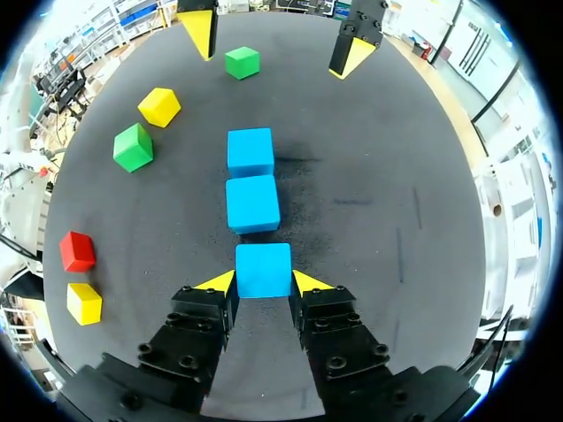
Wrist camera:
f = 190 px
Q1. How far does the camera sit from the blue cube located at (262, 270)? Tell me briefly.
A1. Roughly 0.095m from the viewpoint.

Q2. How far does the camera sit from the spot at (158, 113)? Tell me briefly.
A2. Roughly 0.135m from the viewpoint.

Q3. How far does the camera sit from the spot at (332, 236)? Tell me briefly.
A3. Roughly 0.134m from the viewpoint.

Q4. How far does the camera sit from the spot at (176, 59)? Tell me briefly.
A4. Roughly 0.193m from the viewpoint.

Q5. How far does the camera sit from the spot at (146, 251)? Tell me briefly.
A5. Roughly 0.120m from the viewpoint.

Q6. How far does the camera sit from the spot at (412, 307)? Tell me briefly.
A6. Roughly 0.121m from the viewpoint.

